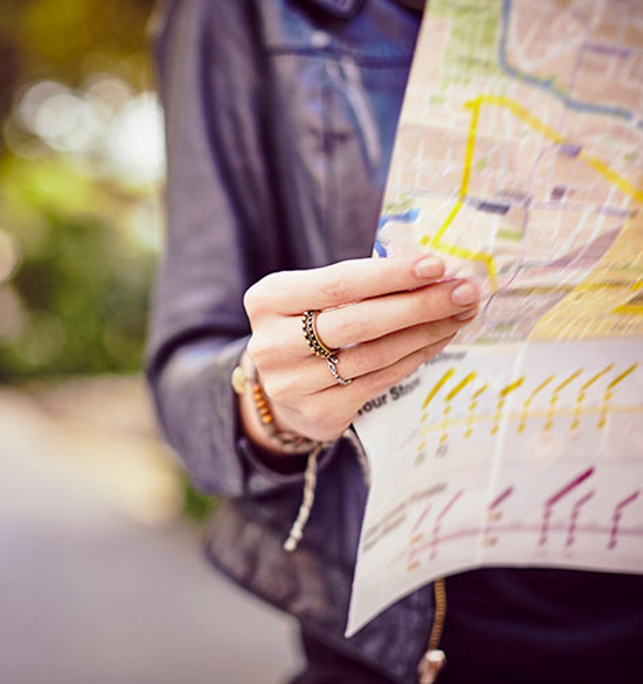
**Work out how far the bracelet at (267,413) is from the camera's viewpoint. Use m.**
The camera is 0.501m from the bracelet at (267,413).

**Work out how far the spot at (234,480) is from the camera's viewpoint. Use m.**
The camera is 0.546m from the spot at (234,480).

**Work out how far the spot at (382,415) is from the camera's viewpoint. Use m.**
The camera is 0.466m from the spot at (382,415).

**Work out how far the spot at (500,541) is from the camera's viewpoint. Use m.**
The camera is 0.537m from the spot at (500,541).

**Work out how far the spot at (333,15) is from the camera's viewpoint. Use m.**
The camera is 0.573m from the spot at (333,15).

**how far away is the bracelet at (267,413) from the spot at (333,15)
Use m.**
It's about 0.209m.

